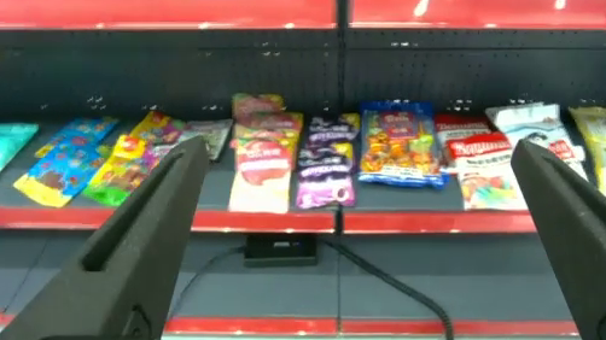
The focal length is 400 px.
The surface at x=237, y=292 is how far from the camera? [mm] Roughly is fine. Just the number. 1030
What's the spatial distance between the surface at x=394, y=101 and the surface at x=513, y=39? [mm] Roughly is fine. Just the number. 266
Going by depth from the camera, is the surface at x=334, y=330 the nearer one relative to the surface at x=493, y=140? (yes/no) no
Is the camera more than 2000 mm away from the surface at x=227, y=115? (yes/no) no
Depth of the surface at x=394, y=101 from the viewer? [mm] Roughly is fine. Just the number. 871
